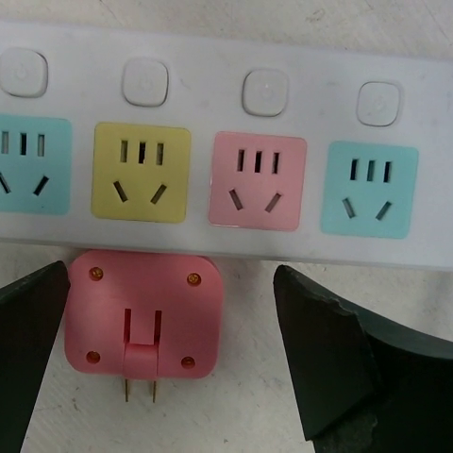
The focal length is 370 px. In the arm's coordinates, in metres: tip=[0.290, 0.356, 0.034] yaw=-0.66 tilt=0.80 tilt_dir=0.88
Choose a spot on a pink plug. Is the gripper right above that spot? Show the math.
Pink plug: at (143, 311)
Going straight down, the gripper lands at: (169, 273)
Gap right in the image ≈ -0.010 m
Gap up in the image ≈ -0.017 m
Image right, in the arm's axes = (cos(yaw), sin(yaw)) = (cos(-0.66), sin(-0.66)) = (0.790, -0.613)
Image up, in the arm's axes = (-sin(yaw), cos(yaw)) = (0.613, 0.790)
Move = gap right × image right + gap up × image up = -0.010 × (0.790, -0.613) + (-0.017) × (0.613, 0.790) = (-0.018, -0.007) m
Target = tip + move = (0.290, 0.356) + (-0.018, -0.007) = (0.272, 0.349) m
Length of the move = √((-0.018)² + (-0.007)²) = 0.019 m
Lined up (within 0.02 m)? 0.019 < 0.02, so yes
